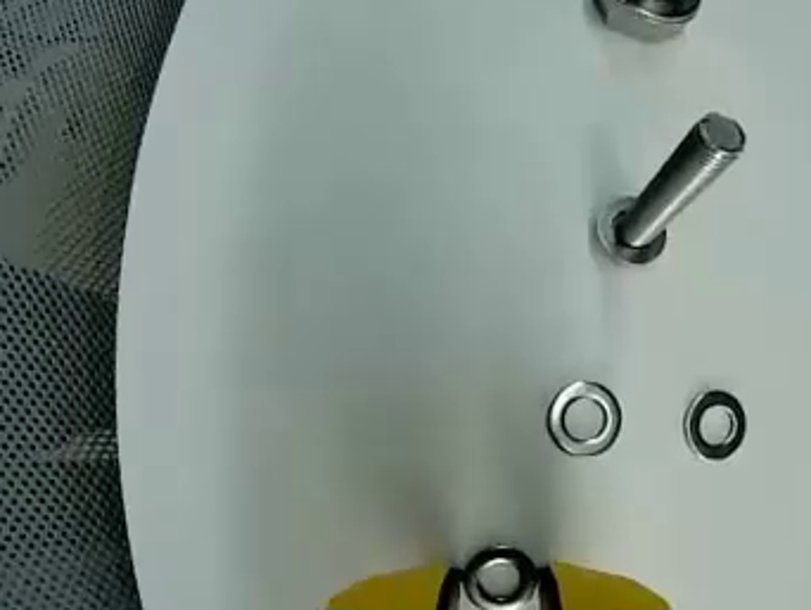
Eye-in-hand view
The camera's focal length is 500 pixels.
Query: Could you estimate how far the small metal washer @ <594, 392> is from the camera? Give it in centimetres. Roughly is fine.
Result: 13
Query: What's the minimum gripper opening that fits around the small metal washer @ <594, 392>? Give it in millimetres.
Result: 19
